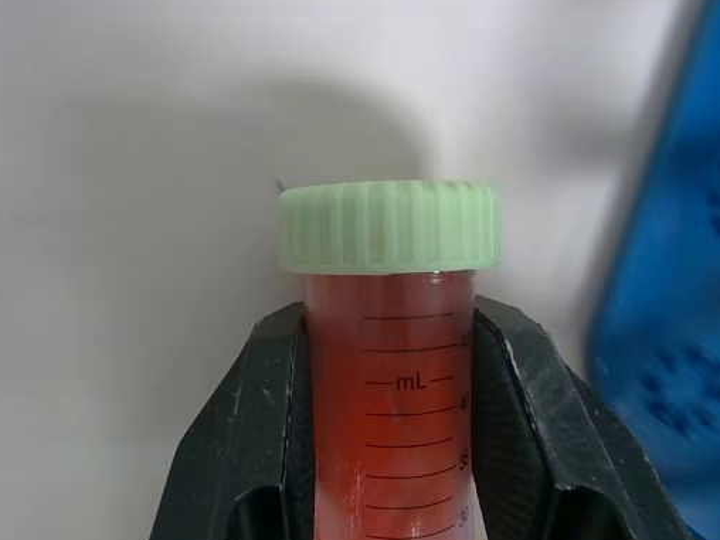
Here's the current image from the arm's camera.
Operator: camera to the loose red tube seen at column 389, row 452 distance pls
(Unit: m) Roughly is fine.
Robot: 0.08m
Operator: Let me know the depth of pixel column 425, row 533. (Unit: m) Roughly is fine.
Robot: 0.08m
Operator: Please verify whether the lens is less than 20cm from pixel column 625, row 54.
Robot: yes
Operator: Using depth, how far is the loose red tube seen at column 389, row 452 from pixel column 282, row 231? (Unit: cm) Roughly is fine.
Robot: 4cm
